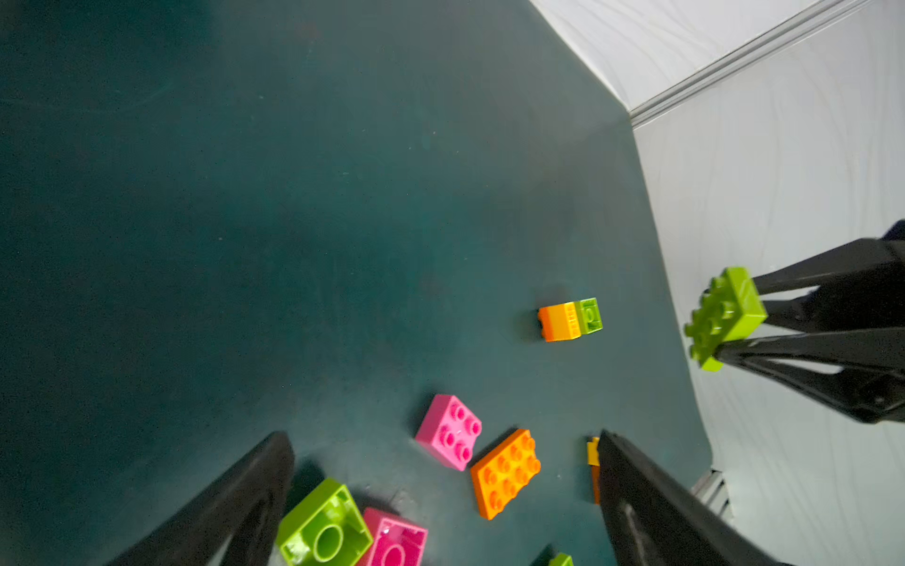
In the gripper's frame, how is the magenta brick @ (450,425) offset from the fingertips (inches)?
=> Right: 0.1 in, down: 3.2 in, forward: 2.9 in.
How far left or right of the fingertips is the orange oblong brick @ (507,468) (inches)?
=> Right: 1.7 in.
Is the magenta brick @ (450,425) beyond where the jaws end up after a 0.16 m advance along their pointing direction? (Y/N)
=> N.
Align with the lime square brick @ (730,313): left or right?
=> Right.
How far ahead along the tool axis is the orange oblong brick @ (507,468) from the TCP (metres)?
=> 0.083 m.
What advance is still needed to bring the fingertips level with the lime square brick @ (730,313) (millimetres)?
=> 80 mm.
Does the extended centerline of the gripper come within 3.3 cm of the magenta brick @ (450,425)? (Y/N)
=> N.
